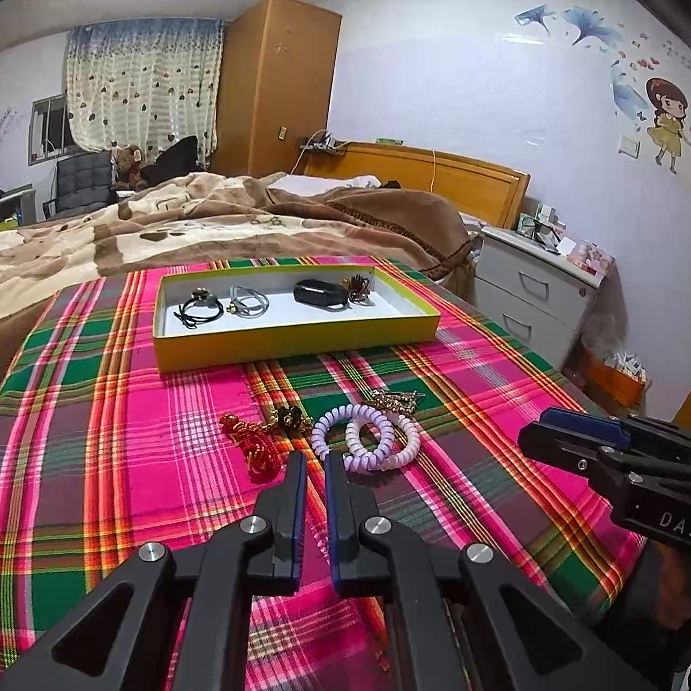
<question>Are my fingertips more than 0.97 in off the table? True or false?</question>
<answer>True.</answer>
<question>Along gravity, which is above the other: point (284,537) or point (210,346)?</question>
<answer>Point (284,537).</answer>
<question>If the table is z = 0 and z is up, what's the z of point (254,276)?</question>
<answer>0.9 in.</answer>
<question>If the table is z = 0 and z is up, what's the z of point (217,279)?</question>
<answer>0.9 in.</answer>
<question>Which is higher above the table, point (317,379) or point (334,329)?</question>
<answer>Point (334,329).</answer>
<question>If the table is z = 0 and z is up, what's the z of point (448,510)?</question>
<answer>0.0 in.</answer>
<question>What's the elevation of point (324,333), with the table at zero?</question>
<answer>0.9 in.</answer>
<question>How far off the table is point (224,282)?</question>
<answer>0.7 in.</answer>
